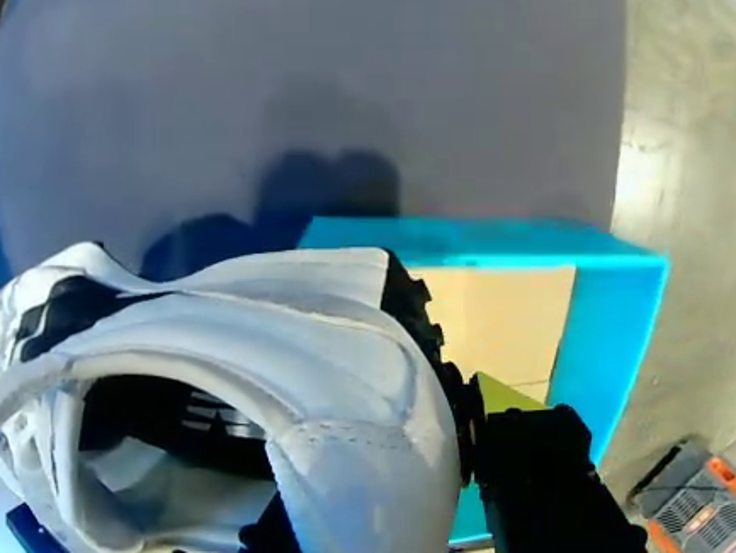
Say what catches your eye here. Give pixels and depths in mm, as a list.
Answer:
- shoe (271, 388): 77 mm

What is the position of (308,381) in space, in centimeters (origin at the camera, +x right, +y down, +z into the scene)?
(-1.4, 2.4, 7.8)

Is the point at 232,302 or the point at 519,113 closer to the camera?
the point at 232,302

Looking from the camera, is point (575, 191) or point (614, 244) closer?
point (614, 244)

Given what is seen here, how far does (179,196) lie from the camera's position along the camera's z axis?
33.5 cm

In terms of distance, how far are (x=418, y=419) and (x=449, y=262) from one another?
151 millimetres

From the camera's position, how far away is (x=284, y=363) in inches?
3.21

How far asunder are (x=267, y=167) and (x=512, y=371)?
14.55 inches

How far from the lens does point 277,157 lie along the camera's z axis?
12.80 inches

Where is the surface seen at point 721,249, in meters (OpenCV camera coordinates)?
(1.906, -0.098, 1.239)

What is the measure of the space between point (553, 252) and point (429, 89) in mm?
194

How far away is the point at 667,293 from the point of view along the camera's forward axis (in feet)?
4.320

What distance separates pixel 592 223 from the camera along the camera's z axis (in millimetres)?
354

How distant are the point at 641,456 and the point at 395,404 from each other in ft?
9.546

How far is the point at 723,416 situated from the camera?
1.827 metres

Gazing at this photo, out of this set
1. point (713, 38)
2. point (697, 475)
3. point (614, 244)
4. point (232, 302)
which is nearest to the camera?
point (232, 302)

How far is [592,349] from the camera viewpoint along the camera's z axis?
0.336 metres

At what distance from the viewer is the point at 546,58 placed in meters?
0.287
